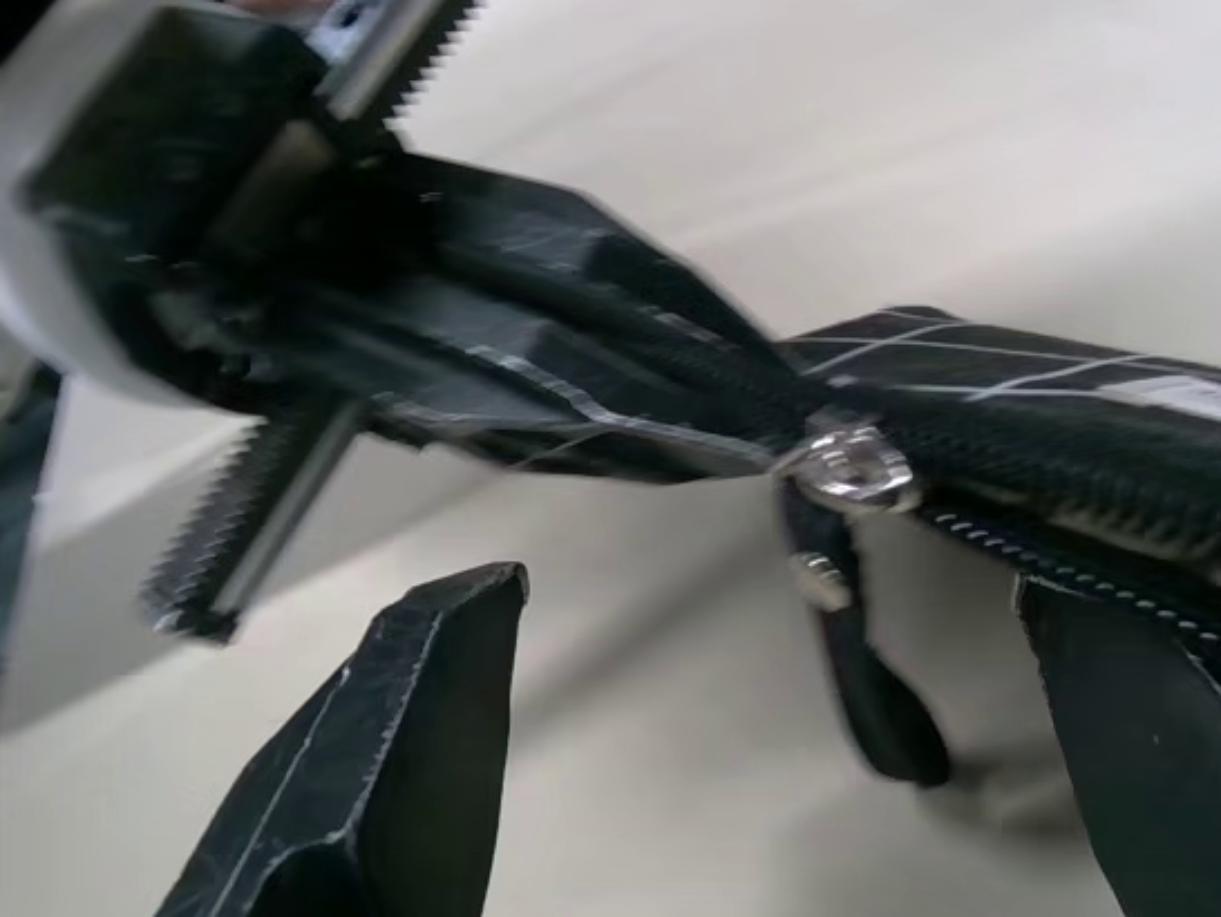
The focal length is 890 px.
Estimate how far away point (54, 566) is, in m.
0.268
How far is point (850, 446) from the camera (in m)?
0.090
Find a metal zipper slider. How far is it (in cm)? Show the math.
Pixel: (857, 468)
Opposite edges: (810, 437), (905, 511)
Span in the image = sqrt((905 - 810)**2 + (511 - 437)**2) = 120 px
Physical span ~ 1.2 cm
Depth = focal length * physical span / span in the image = 890 * 1.2 / 120 = 8.9 cm
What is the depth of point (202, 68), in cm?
10.0
